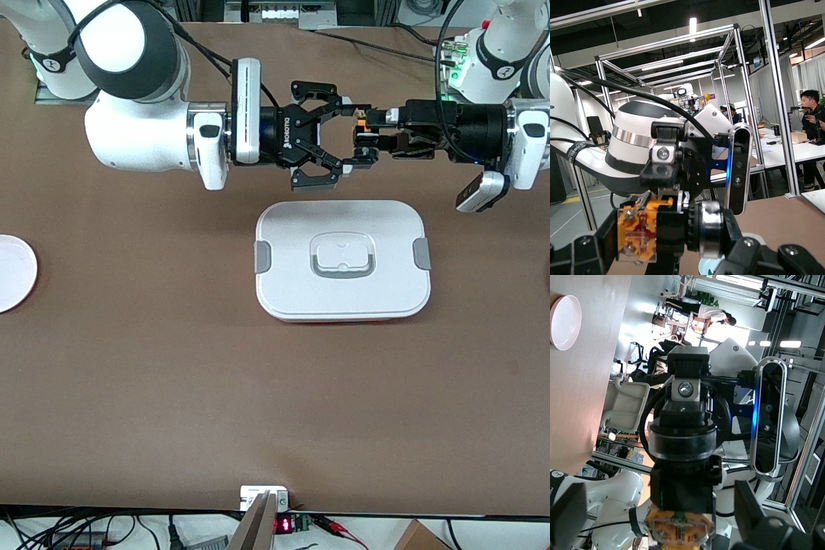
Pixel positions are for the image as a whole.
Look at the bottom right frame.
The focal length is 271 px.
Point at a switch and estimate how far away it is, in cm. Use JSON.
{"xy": [679, 525], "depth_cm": 24.6}
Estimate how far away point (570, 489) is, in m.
0.142
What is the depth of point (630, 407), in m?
2.157
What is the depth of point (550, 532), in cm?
11.3
